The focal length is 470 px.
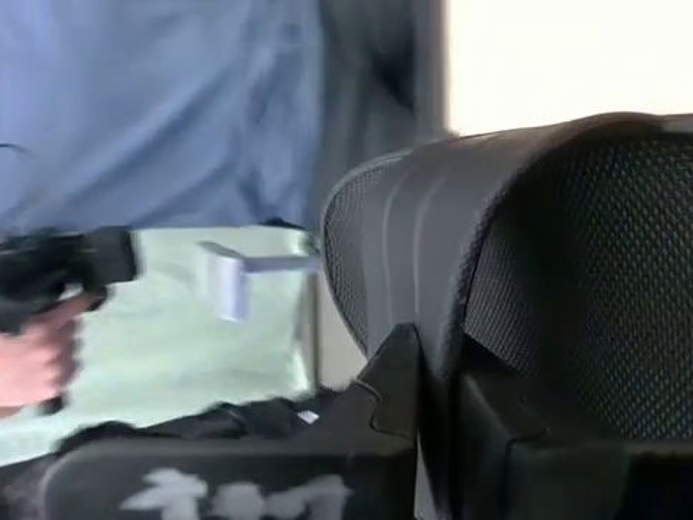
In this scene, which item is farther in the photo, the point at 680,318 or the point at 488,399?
the point at 680,318

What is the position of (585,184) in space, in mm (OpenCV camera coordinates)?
(63, -20, 119)

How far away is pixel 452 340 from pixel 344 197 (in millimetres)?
96

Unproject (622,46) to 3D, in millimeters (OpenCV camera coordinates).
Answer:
(88, -68, 141)

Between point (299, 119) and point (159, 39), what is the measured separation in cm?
20.8

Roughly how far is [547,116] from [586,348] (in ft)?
0.28

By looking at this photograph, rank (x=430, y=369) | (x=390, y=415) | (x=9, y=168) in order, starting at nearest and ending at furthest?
(x=390, y=415), (x=430, y=369), (x=9, y=168)

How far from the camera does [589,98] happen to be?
152 millimetres

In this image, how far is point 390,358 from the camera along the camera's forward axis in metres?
0.08

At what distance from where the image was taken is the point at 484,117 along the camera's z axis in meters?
0.19

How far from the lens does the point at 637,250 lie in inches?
4.72

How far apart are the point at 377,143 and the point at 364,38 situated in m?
0.15

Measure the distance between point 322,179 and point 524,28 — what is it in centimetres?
53.3

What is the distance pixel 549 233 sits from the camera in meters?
0.13

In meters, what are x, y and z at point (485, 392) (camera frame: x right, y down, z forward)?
(0.021, 0.020, 0.069)

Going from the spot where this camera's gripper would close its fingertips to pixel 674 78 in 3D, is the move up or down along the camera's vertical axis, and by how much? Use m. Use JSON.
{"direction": "up", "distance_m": 0.072}

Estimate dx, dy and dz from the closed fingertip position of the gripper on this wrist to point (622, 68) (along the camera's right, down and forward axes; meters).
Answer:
(0.070, -0.080, 0.034)

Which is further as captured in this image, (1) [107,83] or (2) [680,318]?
(1) [107,83]

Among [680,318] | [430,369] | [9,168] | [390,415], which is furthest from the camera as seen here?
[9,168]

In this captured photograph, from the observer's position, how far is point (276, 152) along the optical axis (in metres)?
0.75

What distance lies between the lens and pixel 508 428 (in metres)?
0.06

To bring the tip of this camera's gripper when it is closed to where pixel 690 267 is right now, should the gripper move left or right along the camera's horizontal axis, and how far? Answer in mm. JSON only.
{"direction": "right", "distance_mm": 71}

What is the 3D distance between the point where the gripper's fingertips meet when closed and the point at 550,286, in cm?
5.0

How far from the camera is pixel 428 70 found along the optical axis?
8.68 inches

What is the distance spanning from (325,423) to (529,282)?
0.307 feet

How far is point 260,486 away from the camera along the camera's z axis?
3.5cm

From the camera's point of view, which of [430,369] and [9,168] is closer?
[430,369]
